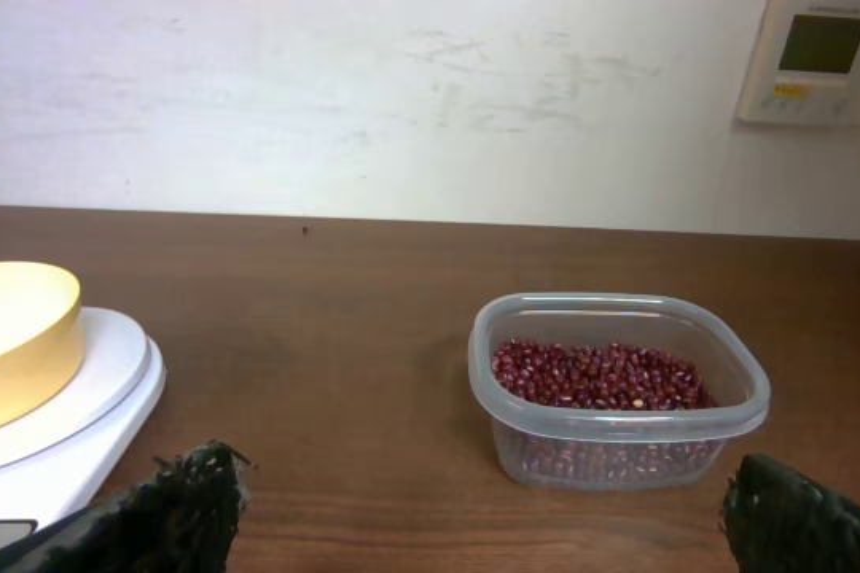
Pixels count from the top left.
> Moving the scale at x=53, y=452 away from the photo's centre by pulling: which side is the puller on, right or left?
left
> Does the scale at x=53, y=452 lie within pixel columns width / 2 to width?
no
